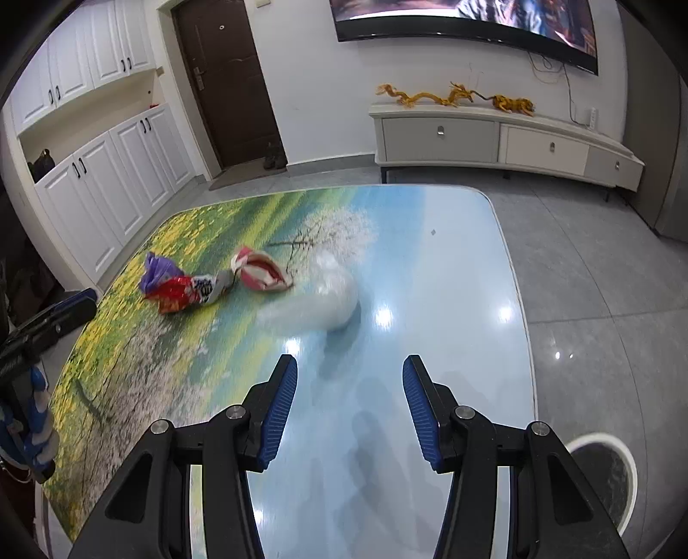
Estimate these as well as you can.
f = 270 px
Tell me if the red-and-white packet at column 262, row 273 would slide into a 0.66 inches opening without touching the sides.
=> No
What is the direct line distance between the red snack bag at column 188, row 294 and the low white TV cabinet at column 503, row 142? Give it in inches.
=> 55.6
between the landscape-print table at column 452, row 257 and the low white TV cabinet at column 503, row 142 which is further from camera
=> low white TV cabinet
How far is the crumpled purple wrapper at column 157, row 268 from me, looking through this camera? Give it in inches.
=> 8.9
